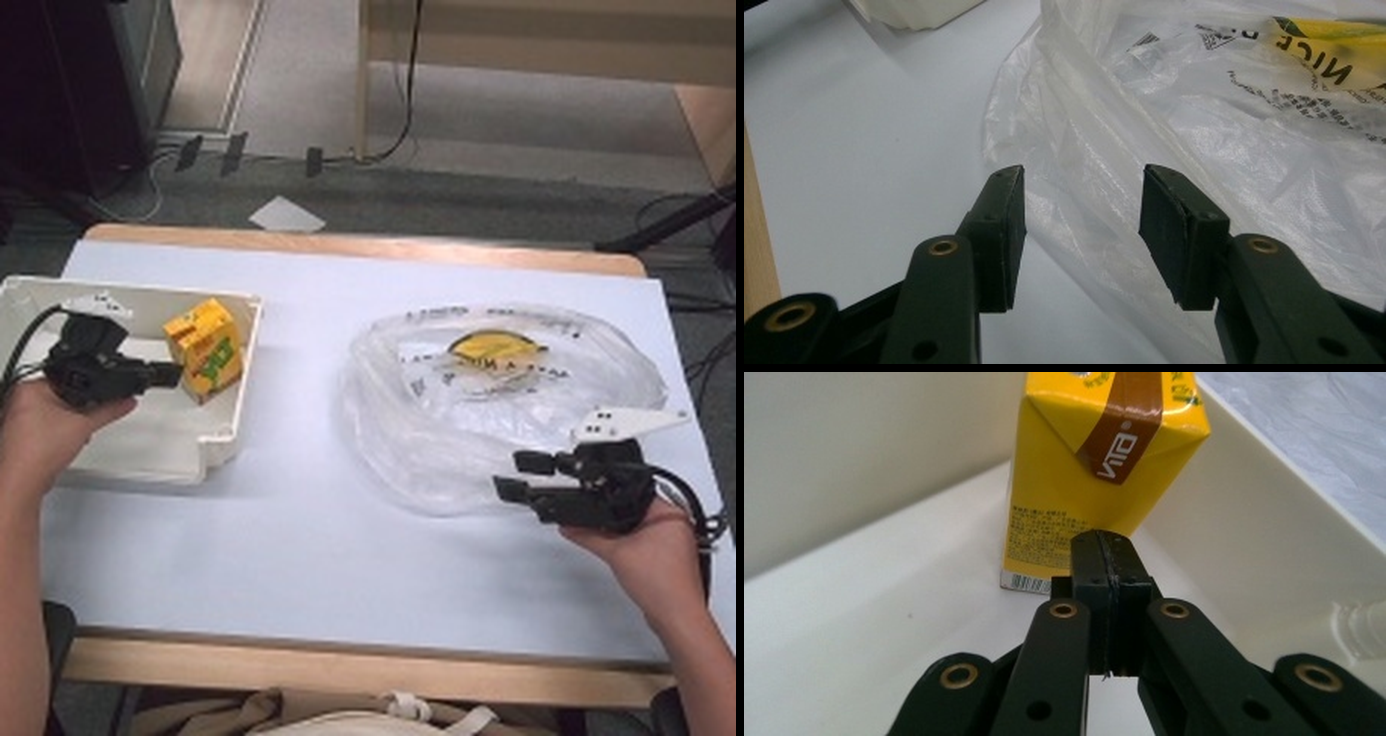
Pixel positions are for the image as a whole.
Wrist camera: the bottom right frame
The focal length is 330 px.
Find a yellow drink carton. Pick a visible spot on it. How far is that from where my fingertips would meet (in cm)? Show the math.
Where the fingertips would meet: pixel (1094, 560), depth ≈ 11.2 cm
Yellow drink carton: pixel (1100, 463), depth ≈ 7.7 cm
Ahead = object depth - fingertip depth = 7.7 - 11.2 = -3.5 cm
Right of the fingertips ≈ -0.2 cm
Down from the fingertips ≈ -2.3 cm
Straight-line distance = √(ahead² + right² + down²) = √((-3.5)² + (-0.2)² + (-2.3)²) = 4.2 cm
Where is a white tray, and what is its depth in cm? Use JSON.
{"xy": [857, 622], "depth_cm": 14.3}
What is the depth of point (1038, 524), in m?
0.10
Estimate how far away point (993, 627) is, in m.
0.15
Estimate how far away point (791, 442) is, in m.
0.12
